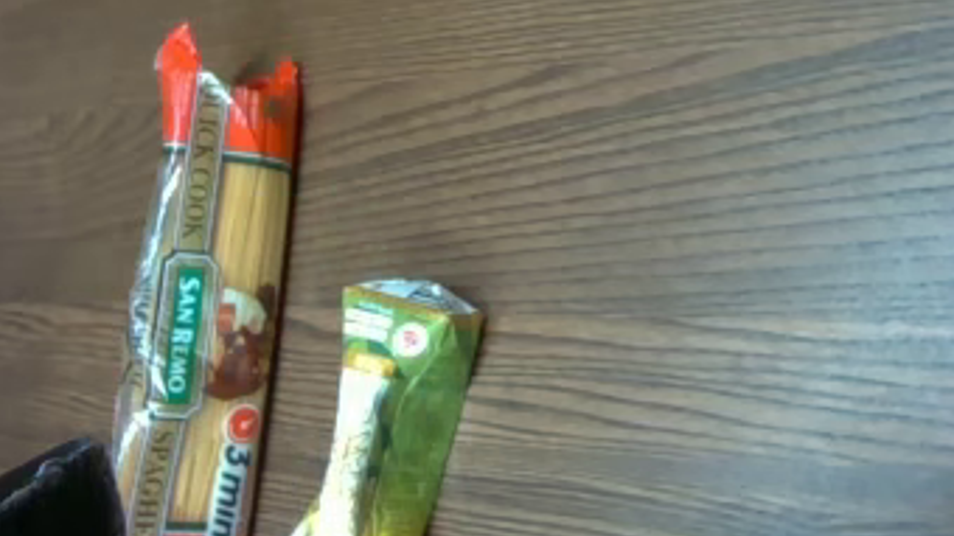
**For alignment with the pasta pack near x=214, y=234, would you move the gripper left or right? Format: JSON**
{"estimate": "left"}

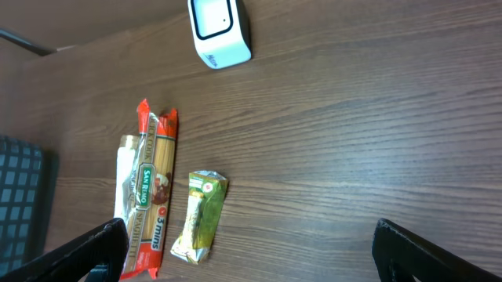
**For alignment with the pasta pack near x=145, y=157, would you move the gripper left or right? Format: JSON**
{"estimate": "left"}

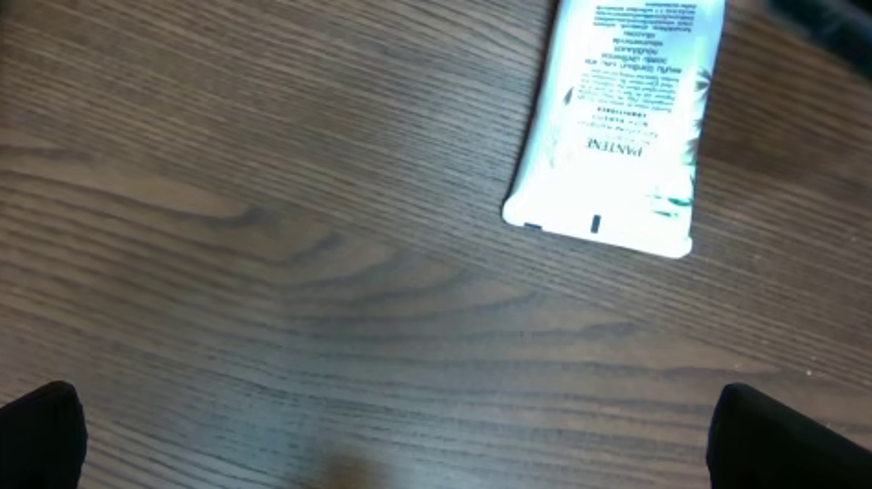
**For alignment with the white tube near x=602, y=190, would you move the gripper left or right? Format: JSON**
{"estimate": "right"}

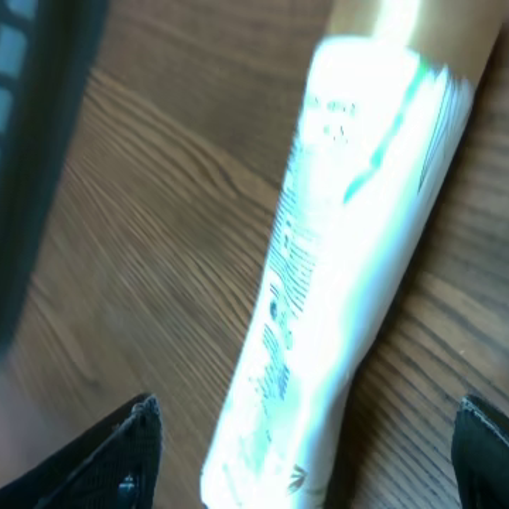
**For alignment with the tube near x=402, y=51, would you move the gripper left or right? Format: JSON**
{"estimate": "right"}

